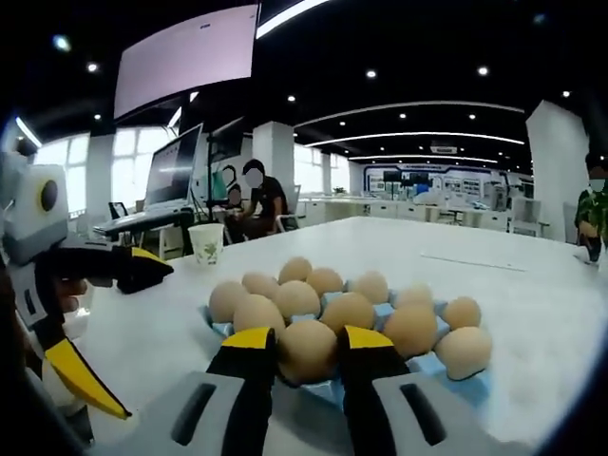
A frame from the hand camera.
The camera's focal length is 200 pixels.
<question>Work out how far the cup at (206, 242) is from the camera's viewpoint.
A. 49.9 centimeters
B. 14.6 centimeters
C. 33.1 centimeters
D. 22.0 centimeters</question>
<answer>C. 33.1 centimeters</answer>
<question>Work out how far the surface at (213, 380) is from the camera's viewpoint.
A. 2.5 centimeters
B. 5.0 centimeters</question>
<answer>B. 5.0 centimeters</answer>
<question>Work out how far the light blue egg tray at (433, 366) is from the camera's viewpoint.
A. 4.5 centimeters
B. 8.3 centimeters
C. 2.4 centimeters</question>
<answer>B. 8.3 centimeters</answer>
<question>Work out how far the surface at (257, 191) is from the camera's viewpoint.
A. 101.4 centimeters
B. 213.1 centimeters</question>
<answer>B. 213.1 centimeters</answer>
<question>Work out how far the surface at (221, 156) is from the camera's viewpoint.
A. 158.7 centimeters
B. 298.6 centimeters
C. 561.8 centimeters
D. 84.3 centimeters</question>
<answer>A. 158.7 centimeters</answer>
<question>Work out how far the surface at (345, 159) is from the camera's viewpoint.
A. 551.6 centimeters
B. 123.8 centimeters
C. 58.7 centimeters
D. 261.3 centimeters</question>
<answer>A. 551.6 centimeters</answer>
